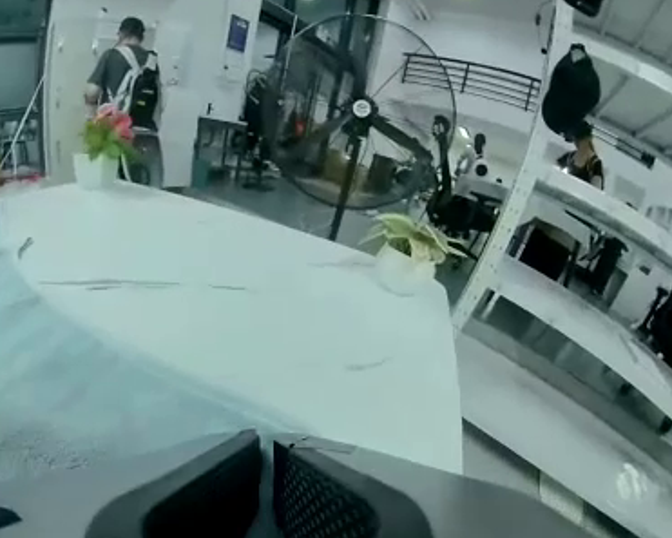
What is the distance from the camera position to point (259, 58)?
11.411 feet

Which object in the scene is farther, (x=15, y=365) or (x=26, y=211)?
(x=26, y=211)

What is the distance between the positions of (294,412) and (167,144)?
299.8 centimetres

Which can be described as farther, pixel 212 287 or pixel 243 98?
pixel 243 98

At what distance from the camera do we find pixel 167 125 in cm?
221.5

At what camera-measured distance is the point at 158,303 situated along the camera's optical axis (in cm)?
16.2

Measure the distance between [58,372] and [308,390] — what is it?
0.443 feet

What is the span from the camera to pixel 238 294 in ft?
0.667

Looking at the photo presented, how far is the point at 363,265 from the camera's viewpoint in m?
0.337

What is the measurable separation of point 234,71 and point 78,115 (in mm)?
2088

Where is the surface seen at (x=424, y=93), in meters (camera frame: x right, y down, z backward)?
(2.247, -4.160, -6.164)

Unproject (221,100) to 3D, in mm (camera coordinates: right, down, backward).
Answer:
(-1311, -2158, -2984)

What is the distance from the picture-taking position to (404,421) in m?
0.139

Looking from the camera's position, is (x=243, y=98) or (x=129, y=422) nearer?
(x=129, y=422)

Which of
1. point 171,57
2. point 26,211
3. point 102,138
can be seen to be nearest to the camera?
point 26,211

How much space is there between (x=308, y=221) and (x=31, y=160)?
2.820 metres

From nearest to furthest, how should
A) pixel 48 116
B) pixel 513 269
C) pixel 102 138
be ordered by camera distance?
pixel 102 138 < pixel 513 269 < pixel 48 116

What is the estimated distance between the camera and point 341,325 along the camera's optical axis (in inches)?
8.14

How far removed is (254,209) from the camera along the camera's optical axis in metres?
2.401

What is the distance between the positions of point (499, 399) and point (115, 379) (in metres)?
1.371

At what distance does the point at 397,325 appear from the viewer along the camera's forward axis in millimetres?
233

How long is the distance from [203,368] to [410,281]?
0.688ft

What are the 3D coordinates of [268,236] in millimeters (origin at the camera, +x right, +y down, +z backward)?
(-85, -43, -346)
